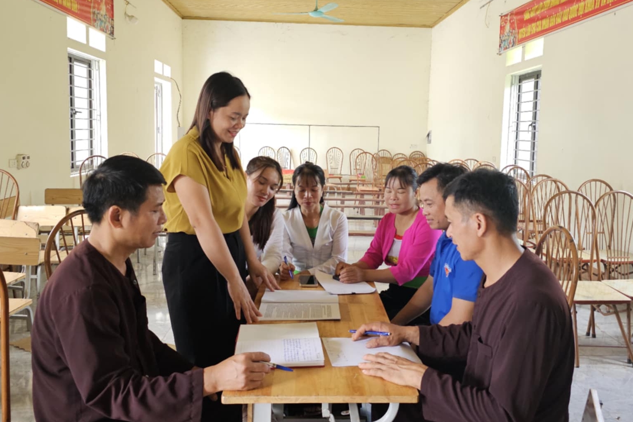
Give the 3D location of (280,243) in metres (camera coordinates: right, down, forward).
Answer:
(-0.16, 0.14, 2.35)

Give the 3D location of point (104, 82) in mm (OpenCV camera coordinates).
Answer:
(-2325, -1415, 5758)

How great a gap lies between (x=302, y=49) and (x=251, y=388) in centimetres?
870

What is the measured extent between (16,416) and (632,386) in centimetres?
270

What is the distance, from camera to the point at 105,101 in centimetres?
579

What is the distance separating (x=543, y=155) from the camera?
205 inches

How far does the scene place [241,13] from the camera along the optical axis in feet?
28.3

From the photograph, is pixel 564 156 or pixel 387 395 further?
pixel 564 156

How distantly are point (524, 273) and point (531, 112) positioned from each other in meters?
5.17

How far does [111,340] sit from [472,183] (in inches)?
32.0

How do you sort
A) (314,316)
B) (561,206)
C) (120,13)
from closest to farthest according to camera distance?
1. (314,316)
2. (561,206)
3. (120,13)

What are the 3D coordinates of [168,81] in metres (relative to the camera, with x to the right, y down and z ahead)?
(-2.37, -2.07, 8.41)

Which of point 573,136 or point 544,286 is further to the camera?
point 573,136

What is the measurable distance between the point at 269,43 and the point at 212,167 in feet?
26.3

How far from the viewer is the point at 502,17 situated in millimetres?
6164

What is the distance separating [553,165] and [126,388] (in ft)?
15.9

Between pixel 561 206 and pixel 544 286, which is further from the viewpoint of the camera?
pixel 561 206

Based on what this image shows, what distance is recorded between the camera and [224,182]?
1.65 m

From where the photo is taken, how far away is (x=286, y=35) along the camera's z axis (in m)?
9.12

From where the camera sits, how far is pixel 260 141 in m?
9.31

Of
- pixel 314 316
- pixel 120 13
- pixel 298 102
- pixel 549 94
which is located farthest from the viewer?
pixel 298 102

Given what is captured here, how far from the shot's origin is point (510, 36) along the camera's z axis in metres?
5.95

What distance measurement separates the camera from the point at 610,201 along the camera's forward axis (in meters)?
4.11
